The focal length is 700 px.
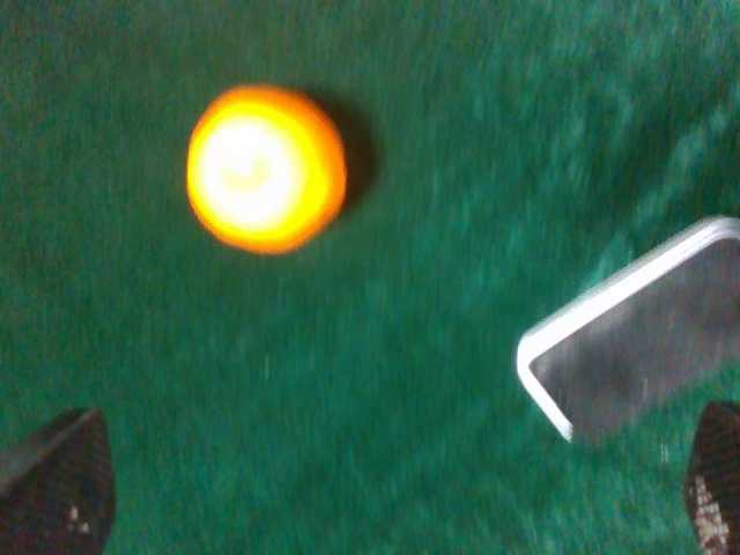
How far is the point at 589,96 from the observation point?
0.357m

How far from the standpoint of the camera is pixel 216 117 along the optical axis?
32.1cm

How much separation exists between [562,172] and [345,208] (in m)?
0.115

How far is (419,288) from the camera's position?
381mm

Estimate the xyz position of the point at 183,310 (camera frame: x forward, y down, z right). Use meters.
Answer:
(0.399, 0.021, -0.105)

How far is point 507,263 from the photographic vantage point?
0.374 m

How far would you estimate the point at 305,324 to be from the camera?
0.391 metres

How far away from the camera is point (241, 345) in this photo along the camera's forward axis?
0.398 m

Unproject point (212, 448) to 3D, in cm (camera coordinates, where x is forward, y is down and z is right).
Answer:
(40.8, 10.1, -9.1)

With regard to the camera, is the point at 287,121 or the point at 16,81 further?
the point at 16,81

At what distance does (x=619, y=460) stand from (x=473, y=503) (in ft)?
0.270

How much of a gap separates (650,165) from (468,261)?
0.103m

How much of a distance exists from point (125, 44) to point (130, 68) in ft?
0.042

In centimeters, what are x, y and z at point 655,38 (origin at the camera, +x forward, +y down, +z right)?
(34.9, -11.6, 14.1)

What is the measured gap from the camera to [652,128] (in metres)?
0.356

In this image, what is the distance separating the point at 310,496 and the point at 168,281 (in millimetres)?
147

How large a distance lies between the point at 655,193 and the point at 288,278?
0.646ft

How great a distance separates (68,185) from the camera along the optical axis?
397mm

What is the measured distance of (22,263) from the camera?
1.334 feet

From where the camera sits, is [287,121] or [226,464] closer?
[287,121]
